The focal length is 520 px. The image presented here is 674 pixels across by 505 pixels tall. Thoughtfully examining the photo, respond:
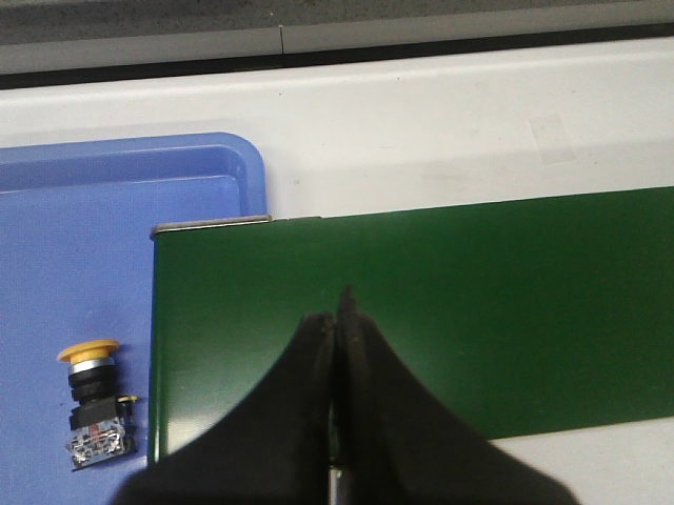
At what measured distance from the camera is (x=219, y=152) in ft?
1.33

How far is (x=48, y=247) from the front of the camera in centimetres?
39.6

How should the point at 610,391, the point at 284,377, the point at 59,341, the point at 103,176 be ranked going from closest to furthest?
the point at 284,377, the point at 610,391, the point at 59,341, the point at 103,176

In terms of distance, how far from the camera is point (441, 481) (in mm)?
58

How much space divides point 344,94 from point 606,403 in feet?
1.02

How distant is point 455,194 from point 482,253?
100 millimetres

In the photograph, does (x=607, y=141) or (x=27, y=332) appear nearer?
(x=27, y=332)

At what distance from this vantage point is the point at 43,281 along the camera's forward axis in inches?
15.22

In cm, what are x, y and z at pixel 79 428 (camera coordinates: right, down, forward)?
(-16.0, 12.4, 32.4)

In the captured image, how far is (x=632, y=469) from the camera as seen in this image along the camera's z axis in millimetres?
358

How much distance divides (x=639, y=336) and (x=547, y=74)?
0.846 ft

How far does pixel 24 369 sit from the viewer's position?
14.34 inches

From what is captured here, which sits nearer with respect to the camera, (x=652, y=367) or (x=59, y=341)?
(x=652, y=367)

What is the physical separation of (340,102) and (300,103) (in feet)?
0.12

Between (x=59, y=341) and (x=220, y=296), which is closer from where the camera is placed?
(x=220, y=296)

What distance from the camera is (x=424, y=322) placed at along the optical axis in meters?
0.32

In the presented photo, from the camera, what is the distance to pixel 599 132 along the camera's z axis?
454 millimetres

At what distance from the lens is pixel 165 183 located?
420 mm

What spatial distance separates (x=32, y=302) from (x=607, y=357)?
0.39 m

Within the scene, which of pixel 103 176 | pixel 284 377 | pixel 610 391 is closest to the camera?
pixel 284 377

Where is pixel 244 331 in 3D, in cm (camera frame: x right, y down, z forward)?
(-5.7, 6.3, 31.7)

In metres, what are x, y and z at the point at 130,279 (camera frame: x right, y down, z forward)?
(-0.156, 0.038, 0.389)

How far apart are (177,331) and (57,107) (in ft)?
0.83
